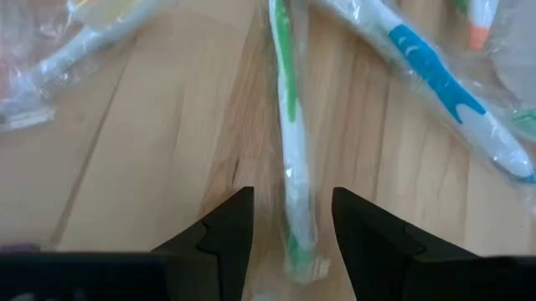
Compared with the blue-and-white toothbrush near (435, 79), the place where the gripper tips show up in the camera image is lower.
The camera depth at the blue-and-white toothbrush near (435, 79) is 0.13 m.
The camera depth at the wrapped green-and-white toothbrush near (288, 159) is 0.11 m.
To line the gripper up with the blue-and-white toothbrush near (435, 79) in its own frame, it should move 0.07 m right and 0.04 m up.
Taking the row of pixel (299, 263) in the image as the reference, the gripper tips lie above it.
